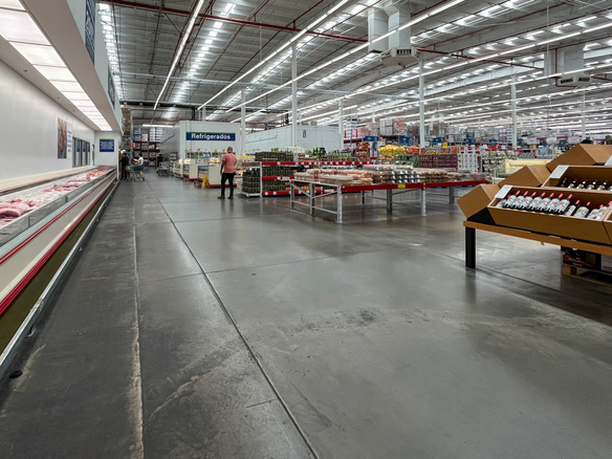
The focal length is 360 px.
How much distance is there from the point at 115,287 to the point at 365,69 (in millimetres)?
19270

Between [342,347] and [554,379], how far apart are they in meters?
1.04

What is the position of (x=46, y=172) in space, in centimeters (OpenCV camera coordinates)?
(-535, -118, 694)

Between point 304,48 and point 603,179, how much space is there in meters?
14.2

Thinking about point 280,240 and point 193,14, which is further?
point 193,14

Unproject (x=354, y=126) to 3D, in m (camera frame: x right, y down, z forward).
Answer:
(2.77, -6.08, 21.94)

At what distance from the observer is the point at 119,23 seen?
40.4 ft

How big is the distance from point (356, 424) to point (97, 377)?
129cm

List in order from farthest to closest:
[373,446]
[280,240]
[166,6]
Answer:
[166,6] → [280,240] → [373,446]

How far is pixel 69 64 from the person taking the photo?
16.1ft

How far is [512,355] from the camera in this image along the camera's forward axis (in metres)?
2.17

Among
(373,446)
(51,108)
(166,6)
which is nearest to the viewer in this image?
(373,446)

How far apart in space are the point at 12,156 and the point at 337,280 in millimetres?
5174

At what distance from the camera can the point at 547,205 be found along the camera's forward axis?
329cm

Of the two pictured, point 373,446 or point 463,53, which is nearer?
point 373,446

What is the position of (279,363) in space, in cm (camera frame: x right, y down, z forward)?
(-15, 73, 199)

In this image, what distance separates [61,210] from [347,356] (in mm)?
3745

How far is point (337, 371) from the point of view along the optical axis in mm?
1932

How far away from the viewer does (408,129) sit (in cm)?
1909

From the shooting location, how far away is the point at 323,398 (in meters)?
1.70

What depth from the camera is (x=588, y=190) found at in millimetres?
3239

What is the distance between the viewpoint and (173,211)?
8044mm

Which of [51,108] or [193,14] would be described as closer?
[51,108]
